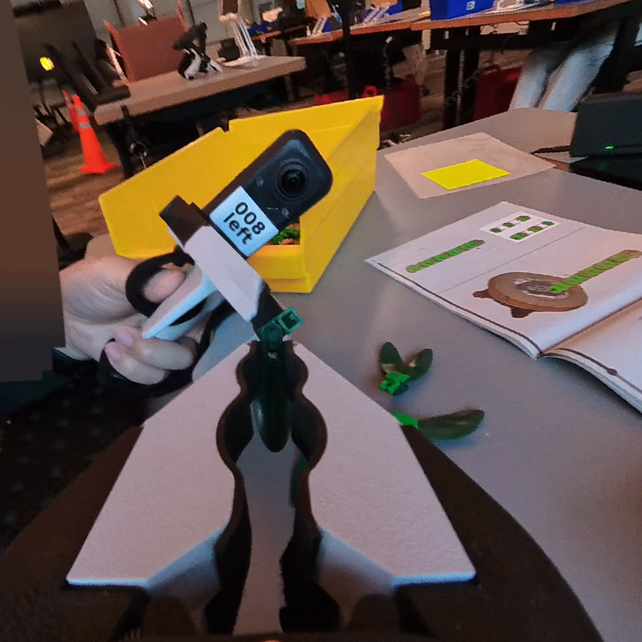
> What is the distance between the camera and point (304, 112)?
57.4 cm.
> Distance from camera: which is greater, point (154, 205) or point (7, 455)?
Point (154, 205).
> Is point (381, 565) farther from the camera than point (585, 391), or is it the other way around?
Point (585, 391).
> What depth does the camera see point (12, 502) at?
20.4 cm.
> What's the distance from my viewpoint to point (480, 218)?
47.0 cm.
